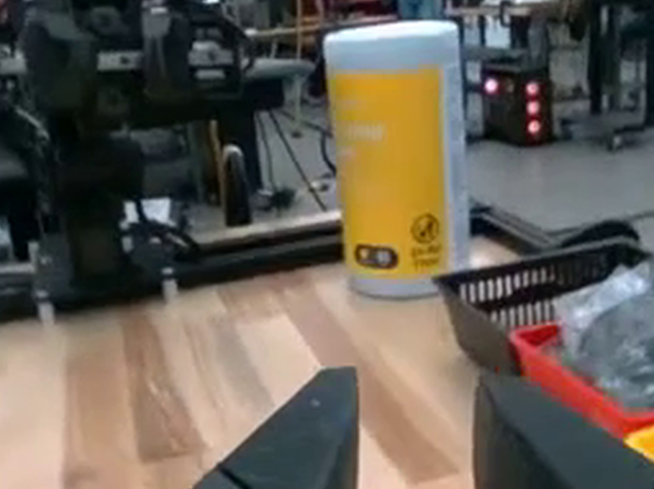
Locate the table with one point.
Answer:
[260, 408]

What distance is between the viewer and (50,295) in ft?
2.35

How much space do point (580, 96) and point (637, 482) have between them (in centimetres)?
570.0

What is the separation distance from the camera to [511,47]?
534.0 cm

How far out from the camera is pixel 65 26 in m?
0.53

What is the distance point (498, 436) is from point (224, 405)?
18.34 inches

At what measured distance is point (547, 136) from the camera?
5.17 metres

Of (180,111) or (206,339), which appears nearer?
(180,111)

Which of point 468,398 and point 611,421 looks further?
point 468,398

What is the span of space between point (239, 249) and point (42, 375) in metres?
0.26

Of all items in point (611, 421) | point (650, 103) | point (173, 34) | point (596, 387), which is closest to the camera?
point (611, 421)

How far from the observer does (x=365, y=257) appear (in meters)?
0.69

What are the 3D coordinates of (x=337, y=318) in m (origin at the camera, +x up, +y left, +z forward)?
(-0.059, -0.008, 0.662)

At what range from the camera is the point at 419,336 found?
61.3cm

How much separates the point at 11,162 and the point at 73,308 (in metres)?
0.46

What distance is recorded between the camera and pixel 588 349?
0.44 meters

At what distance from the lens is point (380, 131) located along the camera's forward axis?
647 millimetres

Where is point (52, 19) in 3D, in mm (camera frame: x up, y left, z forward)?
(143, 174, 534)
